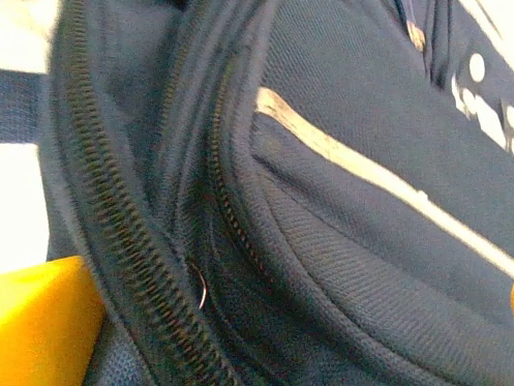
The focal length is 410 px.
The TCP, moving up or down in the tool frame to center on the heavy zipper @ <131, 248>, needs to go 2 cm up.
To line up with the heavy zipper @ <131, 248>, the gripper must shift left.
